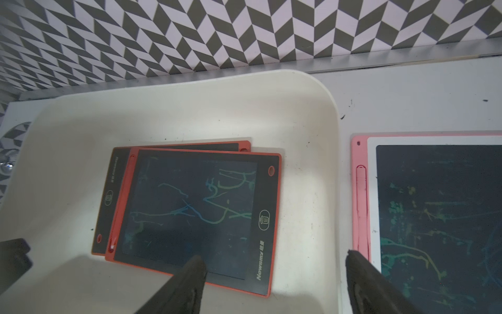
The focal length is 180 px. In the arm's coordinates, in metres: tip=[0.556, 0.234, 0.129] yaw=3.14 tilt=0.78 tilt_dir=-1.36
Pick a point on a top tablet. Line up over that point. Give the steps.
Top tablet: pixel (198, 206)
Spot straight below the gripper: (279, 241)
Offset right in the image ≈ -0.097 m
Offset up in the image ≈ 0.034 m
Image right, in the arm's axes = (cos(yaw), sin(yaw)) = (cos(3.14), sin(3.14)) = (-1.000, 0.002)
Image up, in the arm's axes = (-sin(yaw), cos(yaw)) = (-0.002, -1.000)
Move = offset right * image right + offset up * image up = -0.097 * (-1.000, 0.002) + 0.034 * (-0.002, -1.000) = (0.097, -0.034) m
New position = tip + move = (0.556, 0.234) + (0.097, -0.034) = (0.653, 0.200) m
Length of the move = sqrt(0.097^2 + (-0.034)^2) = 0.103 m
Already lined up (within 0.02 m)? 0.103 >= 0.02, so no
